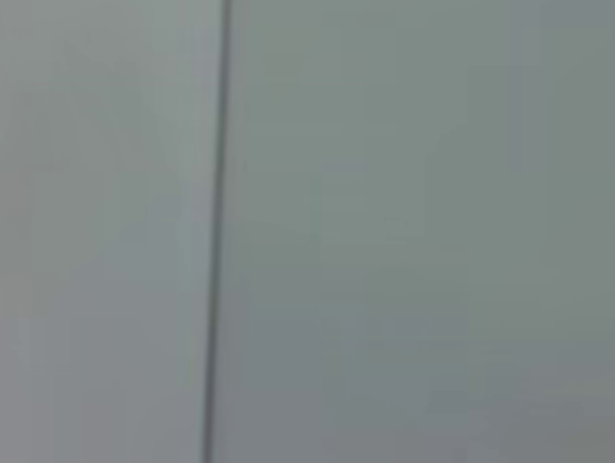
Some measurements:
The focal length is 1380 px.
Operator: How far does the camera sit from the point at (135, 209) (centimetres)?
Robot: In this image, the depth of the point at (135, 209) is roughly 79.5 centimetres.
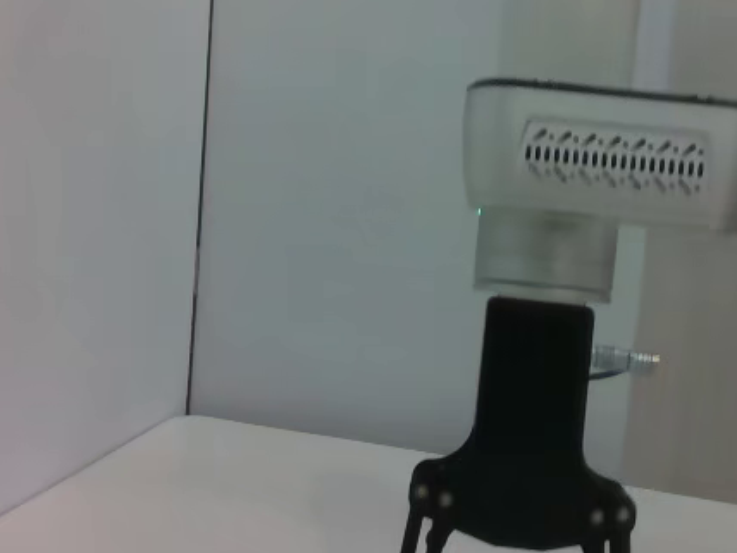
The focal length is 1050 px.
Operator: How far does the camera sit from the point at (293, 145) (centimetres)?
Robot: In this image, the depth of the point at (293, 145) is roughly 88.6 centimetres.
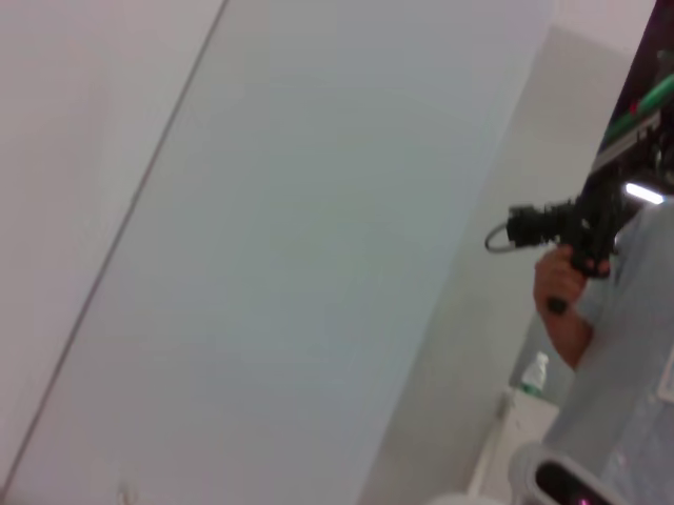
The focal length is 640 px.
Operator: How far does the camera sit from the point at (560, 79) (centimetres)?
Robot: In this image, the depth of the point at (560, 79) is roughly 167.3 centimetres.
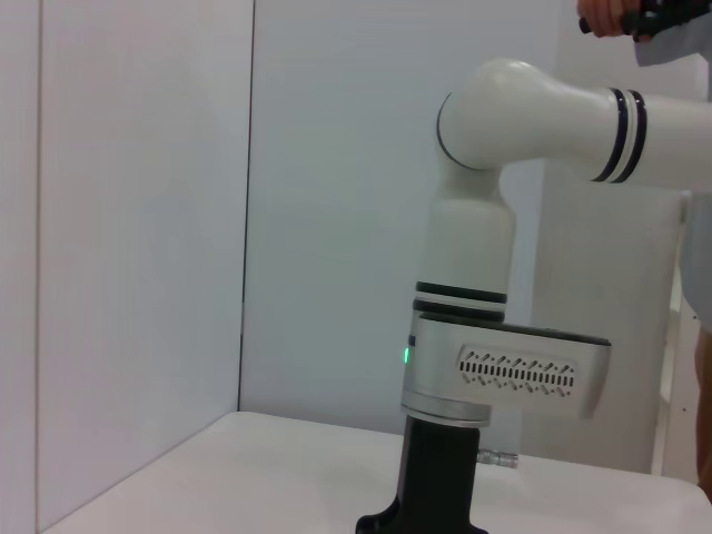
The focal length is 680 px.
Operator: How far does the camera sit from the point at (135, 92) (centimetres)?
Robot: In this image, the depth of the point at (135, 92) is roughly 63.8 centimetres.
